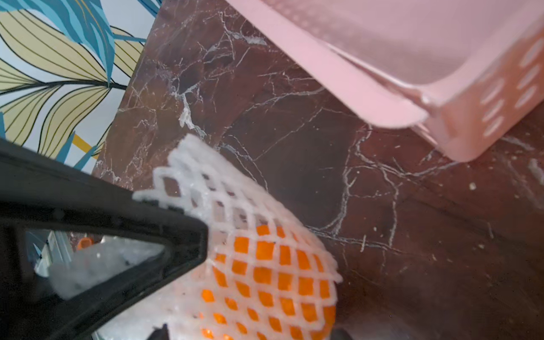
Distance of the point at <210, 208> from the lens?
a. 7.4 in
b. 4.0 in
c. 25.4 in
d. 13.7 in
b. 4.0 in
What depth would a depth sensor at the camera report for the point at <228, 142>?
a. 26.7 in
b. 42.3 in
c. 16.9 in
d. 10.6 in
d. 10.6 in
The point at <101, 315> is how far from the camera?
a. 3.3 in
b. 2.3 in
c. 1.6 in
a. 3.3 in
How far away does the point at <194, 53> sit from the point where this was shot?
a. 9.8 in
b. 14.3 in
b. 14.3 in
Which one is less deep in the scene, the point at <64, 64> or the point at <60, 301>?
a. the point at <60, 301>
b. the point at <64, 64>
a. the point at <60, 301>
